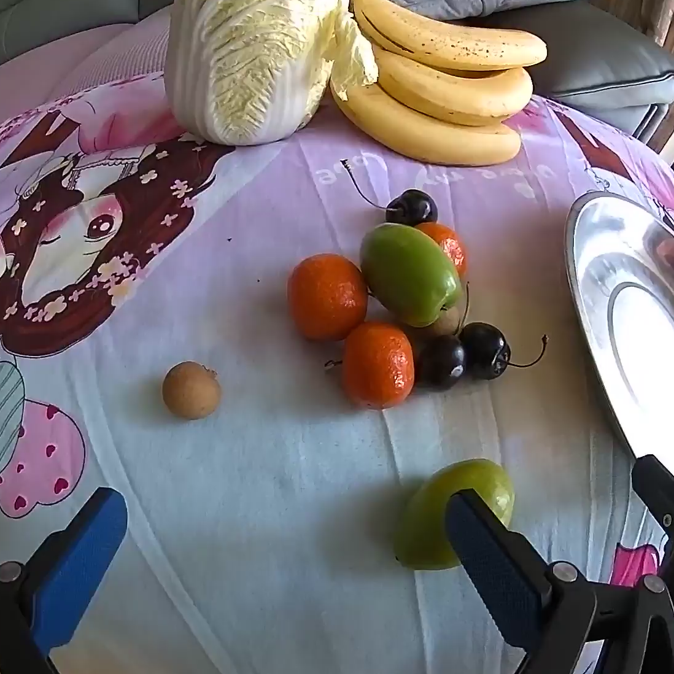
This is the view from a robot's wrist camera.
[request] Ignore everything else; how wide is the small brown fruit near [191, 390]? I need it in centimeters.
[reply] Probably around 2.6cm.
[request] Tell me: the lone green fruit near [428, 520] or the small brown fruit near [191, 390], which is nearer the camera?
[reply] Pretty sure it's the lone green fruit.
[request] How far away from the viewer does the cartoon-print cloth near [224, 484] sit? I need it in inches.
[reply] The depth is 6.2in.
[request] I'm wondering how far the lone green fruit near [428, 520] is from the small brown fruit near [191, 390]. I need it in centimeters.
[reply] It's about 10.8cm.
